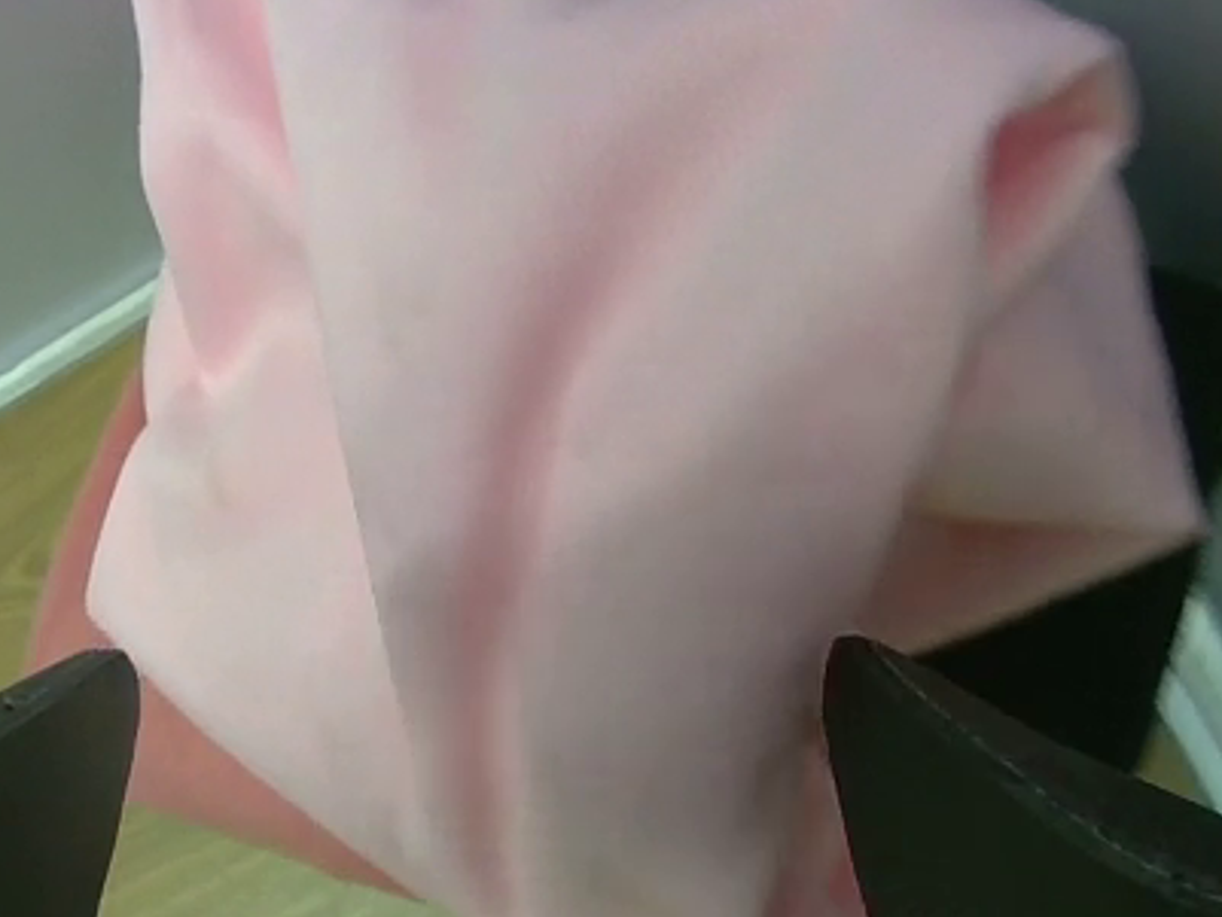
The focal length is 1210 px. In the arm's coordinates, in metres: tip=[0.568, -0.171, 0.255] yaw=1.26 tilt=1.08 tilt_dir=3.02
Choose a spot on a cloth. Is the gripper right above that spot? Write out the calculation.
Cloth: pixel (589, 278)
Going straight down, the gripper lands at: (475, 673)
Gap right in the image ≈ 0.018 m
Gap up in the image ≈ 0.045 m
Image right, in the arm's axes = (cos(yaw), sin(yaw)) = (cos(1.26), sin(1.26)) = (0.306, 0.952)
Image up, in the arm's axes = (-sin(yaw), cos(yaw)) = (-0.952, 0.306)
Move = gap right × image right + gap up × image up = 0.018 × (0.306, 0.952) + 0.045 × (-0.952, 0.306) = (-0.037, 0.031) m
Target = tip + move = (0.568, -0.171) + (-0.037, 0.031) = (0.531, -0.140) m
Distance to move = √((-0.037)² + 0.031²) = 0.048 m
Lined up (within 0.02 m)? 0.048 ≥ 0.02, so no
